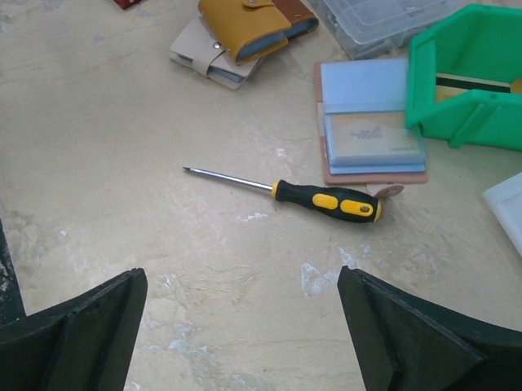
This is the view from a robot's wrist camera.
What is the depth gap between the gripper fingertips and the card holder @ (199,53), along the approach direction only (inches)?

roughly 13.0 in

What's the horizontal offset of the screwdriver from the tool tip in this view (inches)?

3.4 in to the right

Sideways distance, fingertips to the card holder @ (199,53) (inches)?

2.2 in to the left

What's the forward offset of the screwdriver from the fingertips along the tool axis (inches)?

roughly 5.4 in

